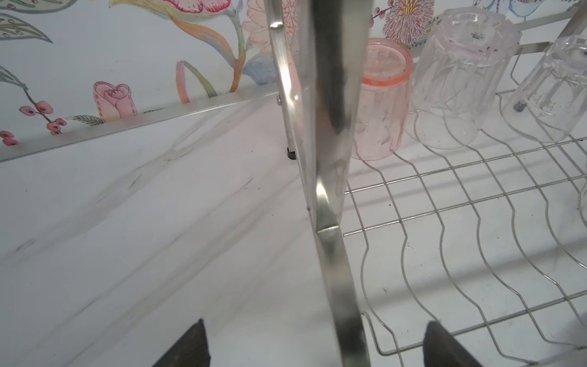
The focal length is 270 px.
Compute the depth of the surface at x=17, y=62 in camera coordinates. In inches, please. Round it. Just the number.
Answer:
13
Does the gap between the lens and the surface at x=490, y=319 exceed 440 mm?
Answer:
no
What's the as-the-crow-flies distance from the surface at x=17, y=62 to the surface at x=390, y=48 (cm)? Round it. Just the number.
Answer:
41
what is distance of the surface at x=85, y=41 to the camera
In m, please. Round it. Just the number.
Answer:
0.34
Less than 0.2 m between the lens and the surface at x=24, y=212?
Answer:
no
